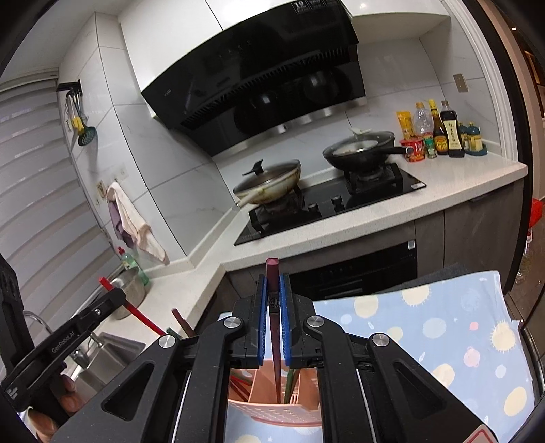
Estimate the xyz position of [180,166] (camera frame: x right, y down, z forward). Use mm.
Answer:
(-432, -288, 880)

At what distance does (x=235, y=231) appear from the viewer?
0.981 metres

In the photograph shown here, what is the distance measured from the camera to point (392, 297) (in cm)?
36.6

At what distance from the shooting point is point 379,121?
91.0 cm

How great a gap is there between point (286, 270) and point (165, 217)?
1.620 ft

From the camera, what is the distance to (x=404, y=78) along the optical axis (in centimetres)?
75.4

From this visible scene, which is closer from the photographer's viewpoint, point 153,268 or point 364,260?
point 364,260

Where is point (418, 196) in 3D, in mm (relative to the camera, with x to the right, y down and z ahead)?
(464, -105, 560)

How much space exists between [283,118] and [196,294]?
2.838ft

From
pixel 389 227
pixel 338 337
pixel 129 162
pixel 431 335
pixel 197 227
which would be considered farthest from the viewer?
pixel 197 227

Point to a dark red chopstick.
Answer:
[273,320]

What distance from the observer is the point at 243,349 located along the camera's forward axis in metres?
0.066

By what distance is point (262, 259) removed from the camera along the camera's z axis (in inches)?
27.57

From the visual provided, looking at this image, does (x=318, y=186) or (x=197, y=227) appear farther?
(x=318, y=186)

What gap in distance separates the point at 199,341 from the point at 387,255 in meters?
0.694

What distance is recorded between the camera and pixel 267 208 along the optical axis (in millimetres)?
944

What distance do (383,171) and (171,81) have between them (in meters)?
0.963

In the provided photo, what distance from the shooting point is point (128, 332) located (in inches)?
21.26
